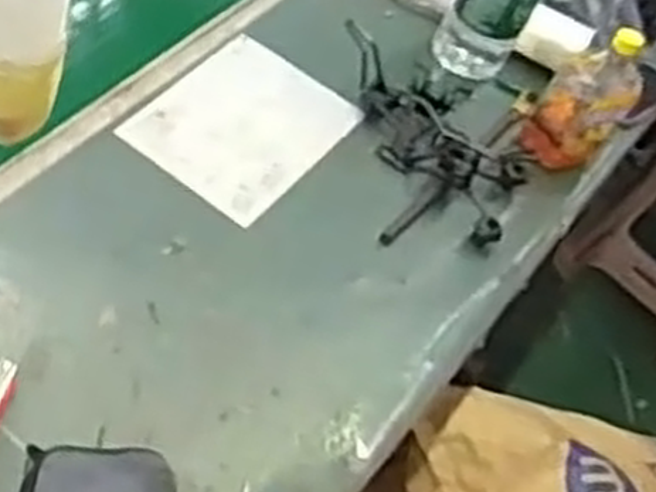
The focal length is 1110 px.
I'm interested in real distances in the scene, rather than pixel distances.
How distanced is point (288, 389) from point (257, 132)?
0.385 m

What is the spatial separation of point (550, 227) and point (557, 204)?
0.040 meters

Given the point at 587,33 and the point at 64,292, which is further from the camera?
the point at 587,33

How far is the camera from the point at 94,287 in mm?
1217

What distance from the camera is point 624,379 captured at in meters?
2.503

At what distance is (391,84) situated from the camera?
1.592 metres

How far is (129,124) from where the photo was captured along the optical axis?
1.387 metres

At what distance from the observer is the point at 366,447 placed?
1.215 metres

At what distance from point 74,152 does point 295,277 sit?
30.5 centimetres

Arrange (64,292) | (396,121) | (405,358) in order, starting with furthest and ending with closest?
(396,121) → (405,358) → (64,292)

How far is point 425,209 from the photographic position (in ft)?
4.808

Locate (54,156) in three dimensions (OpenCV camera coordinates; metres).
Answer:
(-0.329, -0.107, 1.316)

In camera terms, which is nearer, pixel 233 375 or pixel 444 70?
pixel 233 375

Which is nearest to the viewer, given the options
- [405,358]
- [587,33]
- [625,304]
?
[405,358]

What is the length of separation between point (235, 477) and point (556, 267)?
151.1 cm

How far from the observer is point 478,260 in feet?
4.777

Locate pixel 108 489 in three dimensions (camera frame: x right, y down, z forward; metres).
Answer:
(-0.208, 0.233, 1.057)

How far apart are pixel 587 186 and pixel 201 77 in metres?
0.559

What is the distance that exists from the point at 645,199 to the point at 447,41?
84.7cm

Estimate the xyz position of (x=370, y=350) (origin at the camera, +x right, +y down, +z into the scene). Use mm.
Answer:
(41, 115, 1289)

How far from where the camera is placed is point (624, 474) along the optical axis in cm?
175.2

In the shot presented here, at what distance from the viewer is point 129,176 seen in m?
1.331

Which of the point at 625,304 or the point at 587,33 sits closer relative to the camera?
the point at 587,33
